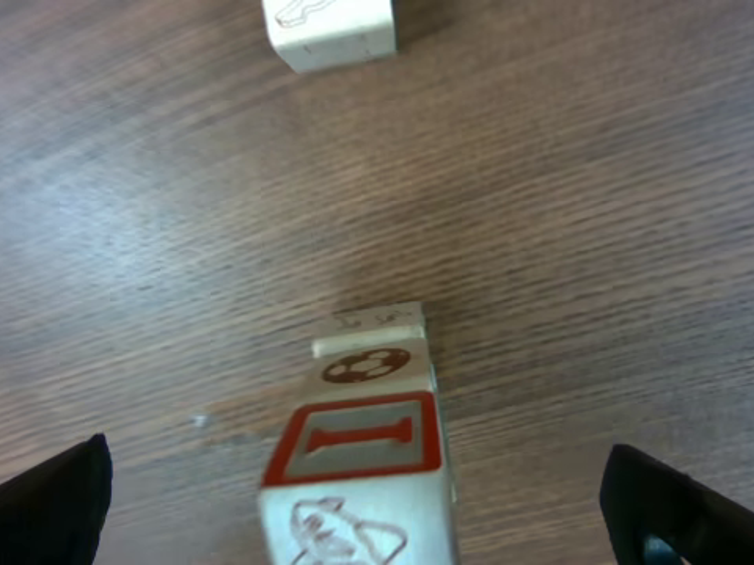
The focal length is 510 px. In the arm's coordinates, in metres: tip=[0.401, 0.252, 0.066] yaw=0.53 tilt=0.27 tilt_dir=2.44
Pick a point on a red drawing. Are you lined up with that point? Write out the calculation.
Red drawing: at (341, 540)
Where the gripper would land: (355, 467)
Offset right in the picture ≈ -0.001 m
Offset up in the picture ≈ -0.002 m
Picture right, in the arm's axes = (cos(yaw), sin(yaw)) = (cos(0.53), sin(0.53)) = (0.863, 0.506)
Picture up, in the arm's axes = (-sin(yaw), cos(yaw)) = (-0.506, 0.863)
Move = offset right × picture right + offset up × picture up = -0.001 × (0.863, 0.506) + (-0.002) × (-0.506, 0.863) = (0.000, -0.002) m
Target = tip + move = (0.401, 0.252) + (0.000, -0.002) = (0.401, 0.250) m
Distance to move = √(0.000² + (-0.002)²) = 0.002 m
Lined up (within 0.02 m)? 0.002 < 0.02, so yes
